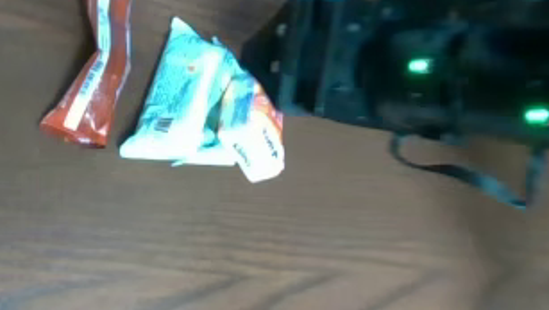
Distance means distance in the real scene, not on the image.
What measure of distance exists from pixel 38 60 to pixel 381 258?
333 mm

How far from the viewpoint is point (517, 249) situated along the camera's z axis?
23.70 inches

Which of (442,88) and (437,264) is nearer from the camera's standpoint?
(442,88)

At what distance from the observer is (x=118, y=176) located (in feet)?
1.416

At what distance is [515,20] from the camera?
0.231 meters

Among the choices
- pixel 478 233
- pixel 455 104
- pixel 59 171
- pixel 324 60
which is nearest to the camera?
pixel 455 104

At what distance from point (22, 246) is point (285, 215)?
21.2cm

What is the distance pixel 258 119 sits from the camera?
0.432m

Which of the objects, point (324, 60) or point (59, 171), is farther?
point (59, 171)

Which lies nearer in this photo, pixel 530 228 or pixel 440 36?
pixel 440 36

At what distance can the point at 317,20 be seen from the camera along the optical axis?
31.6 centimetres

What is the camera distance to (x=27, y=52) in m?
0.418

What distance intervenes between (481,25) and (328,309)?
1.011 feet

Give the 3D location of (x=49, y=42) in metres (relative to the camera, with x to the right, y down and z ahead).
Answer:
(-0.174, -0.087, 0.428)

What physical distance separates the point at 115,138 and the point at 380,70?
0.721ft

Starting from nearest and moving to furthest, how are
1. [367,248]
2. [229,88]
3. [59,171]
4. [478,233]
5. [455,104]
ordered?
[455,104] → [59,171] → [229,88] → [367,248] → [478,233]

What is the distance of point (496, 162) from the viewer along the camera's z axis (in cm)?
61.3

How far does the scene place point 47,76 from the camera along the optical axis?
422 millimetres

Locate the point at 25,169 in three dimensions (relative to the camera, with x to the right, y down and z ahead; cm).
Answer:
(-18.0, 1.0, 40.0)

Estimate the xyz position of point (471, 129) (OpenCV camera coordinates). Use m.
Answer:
(0.086, -0.011, 0.275)

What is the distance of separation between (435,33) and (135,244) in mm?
258

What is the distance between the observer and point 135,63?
18.01 inches
